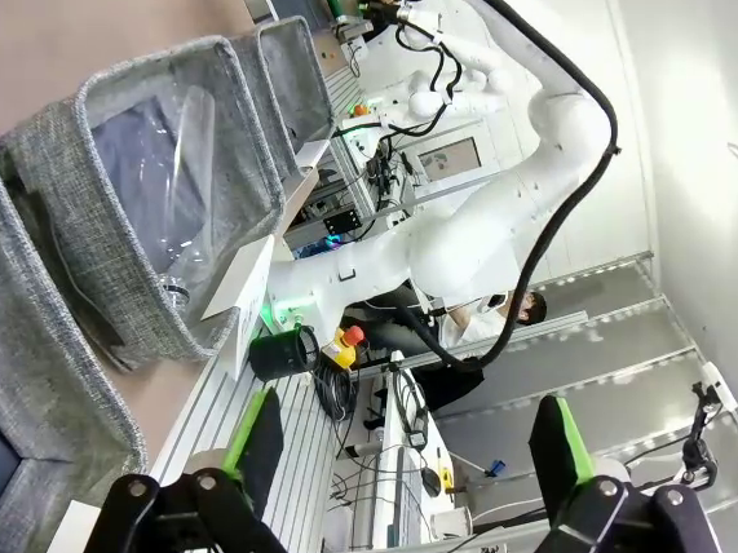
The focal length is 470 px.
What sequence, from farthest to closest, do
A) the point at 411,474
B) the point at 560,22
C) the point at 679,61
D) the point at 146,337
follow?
the point at 560,22
the point at 679,61
the point at 411,474
the point at 146,337

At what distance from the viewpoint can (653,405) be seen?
2666 mm

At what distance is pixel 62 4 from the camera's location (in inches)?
13.65

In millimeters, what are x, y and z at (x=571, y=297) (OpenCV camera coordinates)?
(1640, 164, 3548)

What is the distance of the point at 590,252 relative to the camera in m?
3.501

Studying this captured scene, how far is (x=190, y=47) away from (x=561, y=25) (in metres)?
3.001

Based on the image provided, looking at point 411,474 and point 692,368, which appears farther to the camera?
point 692,368

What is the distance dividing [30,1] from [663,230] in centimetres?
367.2

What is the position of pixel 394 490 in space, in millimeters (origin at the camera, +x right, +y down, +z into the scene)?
(60, 501, 1021)

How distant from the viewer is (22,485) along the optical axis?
0.706ft

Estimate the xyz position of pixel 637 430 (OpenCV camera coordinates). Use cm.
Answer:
(175.4, 99.6, 259.2)

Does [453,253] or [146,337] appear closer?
[146,337]

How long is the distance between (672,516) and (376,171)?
2.104 metres

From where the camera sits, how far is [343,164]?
1.797 metres

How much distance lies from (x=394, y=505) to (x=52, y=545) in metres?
0.916

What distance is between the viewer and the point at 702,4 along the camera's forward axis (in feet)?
5.435

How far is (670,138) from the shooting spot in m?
2.514

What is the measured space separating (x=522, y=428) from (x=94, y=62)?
317.1 cm

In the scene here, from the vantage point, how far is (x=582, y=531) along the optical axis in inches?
2.99

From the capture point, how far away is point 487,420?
10.248 ft

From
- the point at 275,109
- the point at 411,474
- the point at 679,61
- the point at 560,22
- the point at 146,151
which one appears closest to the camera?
the point at 146,151

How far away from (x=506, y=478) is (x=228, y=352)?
2862mm

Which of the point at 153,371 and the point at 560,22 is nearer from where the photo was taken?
the point at 153,371
